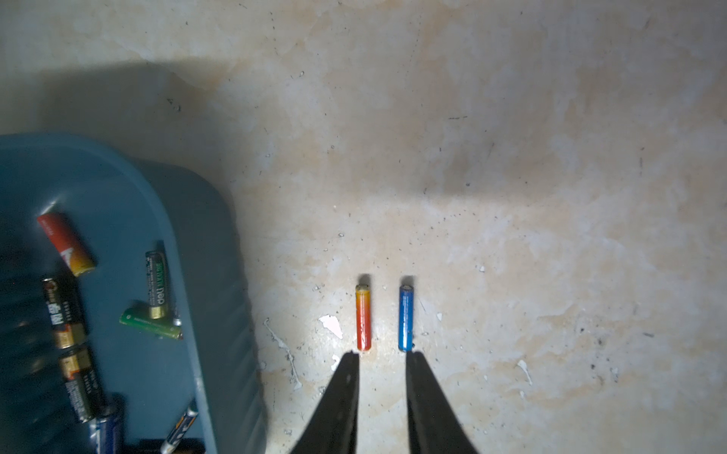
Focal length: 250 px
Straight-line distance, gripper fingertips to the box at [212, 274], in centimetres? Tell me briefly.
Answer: Close to 10.0 centimeters.
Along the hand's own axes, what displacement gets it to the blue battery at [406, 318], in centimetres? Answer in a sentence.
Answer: Move 2.4 centimeters to the right, 4.4 centimeters down and 6.6 centimeters forward.
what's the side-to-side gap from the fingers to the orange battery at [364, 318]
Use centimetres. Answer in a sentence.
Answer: My estimate is 0.5 centimeters to the left.
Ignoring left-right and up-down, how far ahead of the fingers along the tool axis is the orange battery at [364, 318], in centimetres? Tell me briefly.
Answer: Approx. 6.6 centimeters.
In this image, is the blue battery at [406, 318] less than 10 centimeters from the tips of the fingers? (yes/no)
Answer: yes
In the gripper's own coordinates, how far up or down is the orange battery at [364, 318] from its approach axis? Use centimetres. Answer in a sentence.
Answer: Go 4.5 centimeters down.
